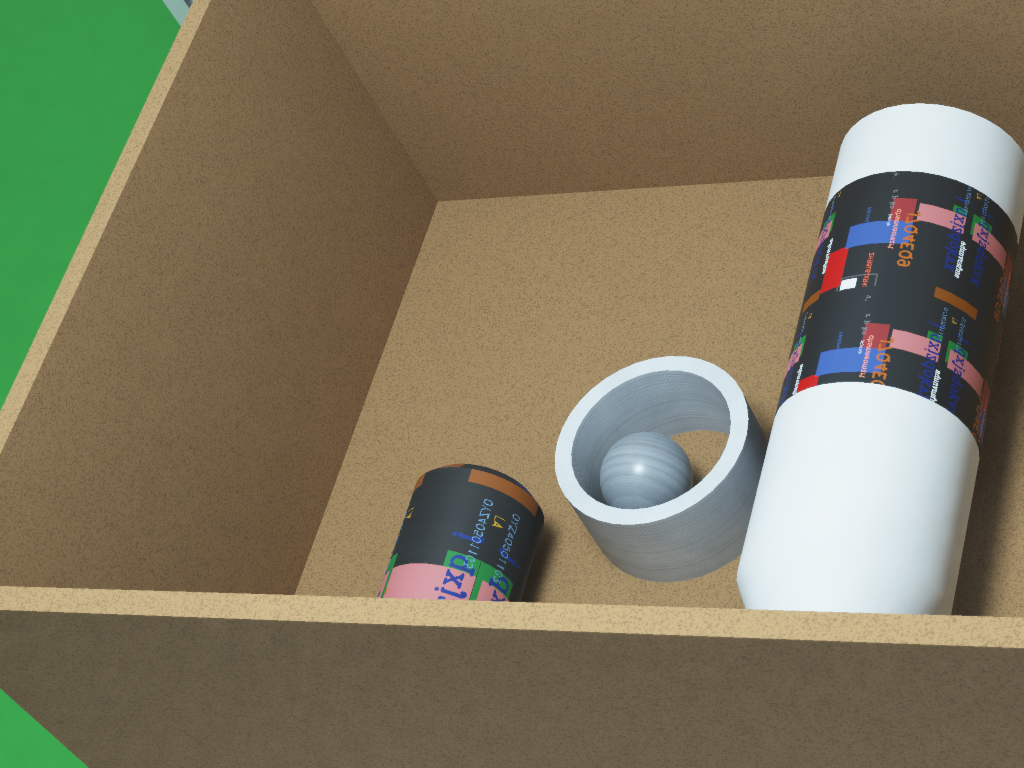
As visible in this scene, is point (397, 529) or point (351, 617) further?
point (397, 529)

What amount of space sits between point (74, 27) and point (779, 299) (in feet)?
6.82

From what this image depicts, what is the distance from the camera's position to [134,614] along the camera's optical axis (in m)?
0.82

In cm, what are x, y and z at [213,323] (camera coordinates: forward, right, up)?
(103.2, -13.9, 2.8)

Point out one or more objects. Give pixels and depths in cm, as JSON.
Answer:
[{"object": "bottle", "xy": [890, 370], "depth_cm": 91.7}]

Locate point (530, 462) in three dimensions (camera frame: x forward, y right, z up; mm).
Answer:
(1080, 9, -38)

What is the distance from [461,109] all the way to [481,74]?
0.03 meters

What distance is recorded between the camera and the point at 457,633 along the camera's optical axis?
757mm

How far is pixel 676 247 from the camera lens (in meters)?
1.13

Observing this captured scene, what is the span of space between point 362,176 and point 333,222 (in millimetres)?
39

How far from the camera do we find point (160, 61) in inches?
112.35

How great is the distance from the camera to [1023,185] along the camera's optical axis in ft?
3.29

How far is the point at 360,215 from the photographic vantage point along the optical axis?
1150 mm

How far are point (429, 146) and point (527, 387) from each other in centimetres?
15.6

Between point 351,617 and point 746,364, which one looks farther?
point 746,364

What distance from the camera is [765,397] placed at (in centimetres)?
104.6

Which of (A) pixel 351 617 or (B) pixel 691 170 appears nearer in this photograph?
(A) pixel 351 617

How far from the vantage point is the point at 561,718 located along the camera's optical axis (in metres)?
0.79
